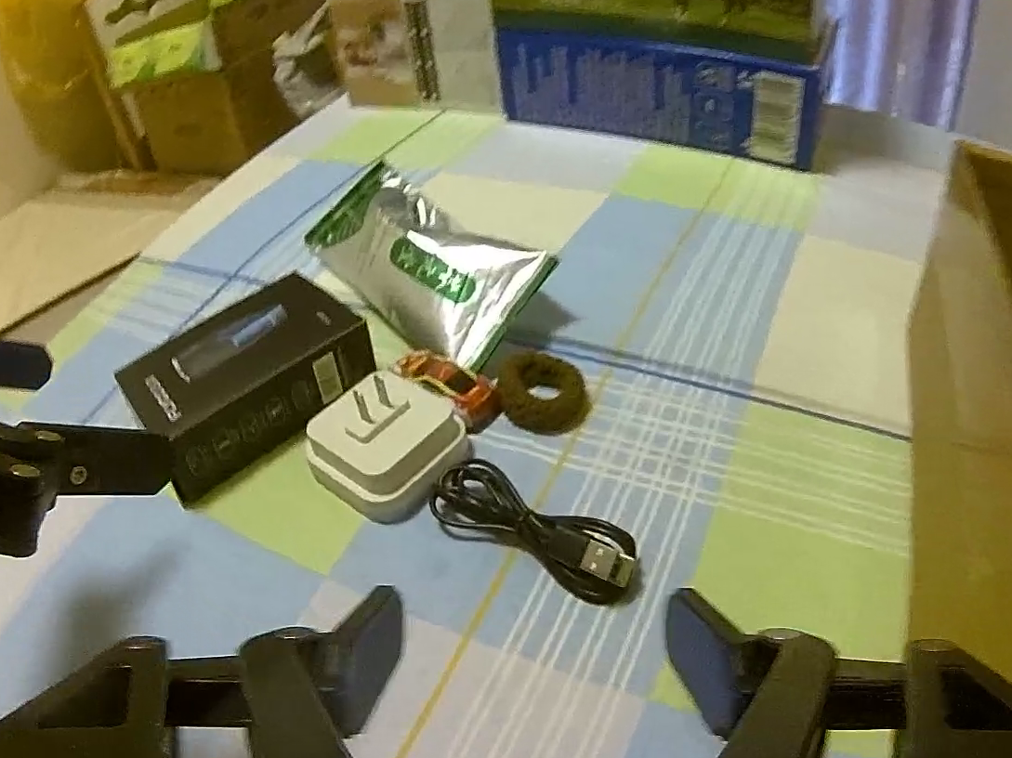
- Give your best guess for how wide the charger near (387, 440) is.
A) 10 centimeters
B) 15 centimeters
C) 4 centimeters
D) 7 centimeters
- D) 7 centimeters
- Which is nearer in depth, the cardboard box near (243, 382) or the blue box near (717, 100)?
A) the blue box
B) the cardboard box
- B) the cardboard box
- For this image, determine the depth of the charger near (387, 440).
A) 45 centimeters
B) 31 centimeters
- B) 31 centimeters
